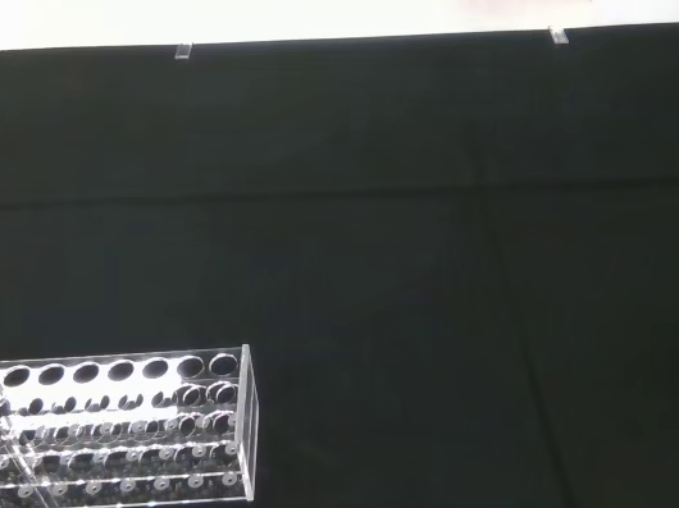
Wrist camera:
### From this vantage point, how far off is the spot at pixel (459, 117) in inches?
It's roughly 35.9 inches from the lens.

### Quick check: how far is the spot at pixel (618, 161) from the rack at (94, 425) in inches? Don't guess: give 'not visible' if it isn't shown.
They're about 23.2 inches apart.

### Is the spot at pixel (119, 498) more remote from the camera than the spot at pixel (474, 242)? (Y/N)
N.

